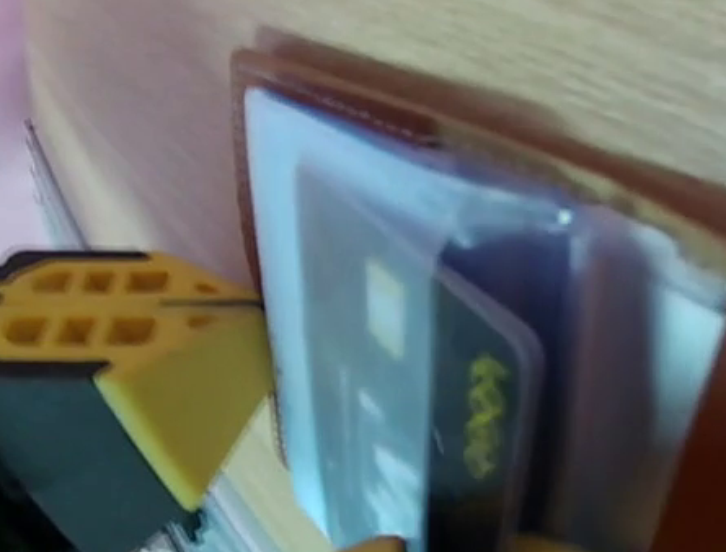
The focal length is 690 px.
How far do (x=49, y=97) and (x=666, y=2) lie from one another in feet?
1.355

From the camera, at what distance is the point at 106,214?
0.299 m

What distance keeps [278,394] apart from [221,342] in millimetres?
23

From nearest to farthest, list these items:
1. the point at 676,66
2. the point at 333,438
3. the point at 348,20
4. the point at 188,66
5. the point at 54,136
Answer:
the point at 676,66
the point at 348,20
the point at 333,438
the point at 188,66
the point at 54,136

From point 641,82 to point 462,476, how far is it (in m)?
0.054

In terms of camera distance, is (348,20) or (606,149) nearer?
(606,149)

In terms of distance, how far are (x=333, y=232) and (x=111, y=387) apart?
0.049m

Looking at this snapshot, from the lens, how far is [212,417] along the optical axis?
13.1 centimetres

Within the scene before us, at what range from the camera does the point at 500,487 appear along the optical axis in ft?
0.264

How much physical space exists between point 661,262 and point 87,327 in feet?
0.361

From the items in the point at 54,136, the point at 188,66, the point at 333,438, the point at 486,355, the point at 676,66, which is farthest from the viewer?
the point at 54,136

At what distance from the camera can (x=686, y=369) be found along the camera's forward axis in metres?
0.067

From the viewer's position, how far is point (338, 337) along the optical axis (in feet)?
0.363

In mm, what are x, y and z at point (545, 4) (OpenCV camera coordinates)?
(19, -29, 68)

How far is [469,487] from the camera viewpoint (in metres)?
0.086

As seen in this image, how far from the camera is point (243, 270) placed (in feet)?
0.539

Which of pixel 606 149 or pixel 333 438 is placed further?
pixel 333 438

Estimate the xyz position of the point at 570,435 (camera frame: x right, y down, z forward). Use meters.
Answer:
(0.025, 0.020, 0.082)

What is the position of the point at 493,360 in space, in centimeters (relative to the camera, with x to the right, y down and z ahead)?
(1.5, 1.0, 7.7)

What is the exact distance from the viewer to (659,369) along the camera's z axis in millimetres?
69

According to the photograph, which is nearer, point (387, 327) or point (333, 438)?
point (387, 327)

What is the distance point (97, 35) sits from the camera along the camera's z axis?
24.2 centimetres
